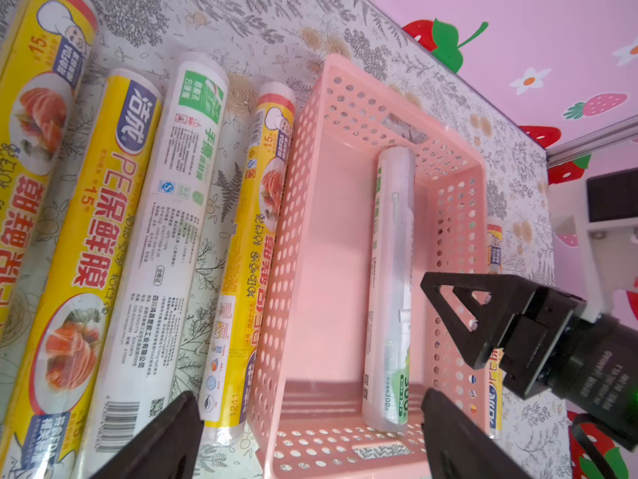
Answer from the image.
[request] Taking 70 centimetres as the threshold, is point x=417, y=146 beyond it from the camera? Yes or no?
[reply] no
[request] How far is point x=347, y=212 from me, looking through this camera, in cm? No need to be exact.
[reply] Point x=347, y=212 sits about 33 centimetres away.
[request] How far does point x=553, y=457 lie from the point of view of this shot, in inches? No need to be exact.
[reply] That's 18 inches.
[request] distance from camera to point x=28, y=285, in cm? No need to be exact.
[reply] Roughly 18 centimetres from the viewpoint.
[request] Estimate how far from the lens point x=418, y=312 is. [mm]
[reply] The camera is 356 millimetres from point x=418, y=312.
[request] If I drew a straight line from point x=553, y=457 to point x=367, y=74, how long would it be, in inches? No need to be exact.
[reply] About 26 inches, straight-line.
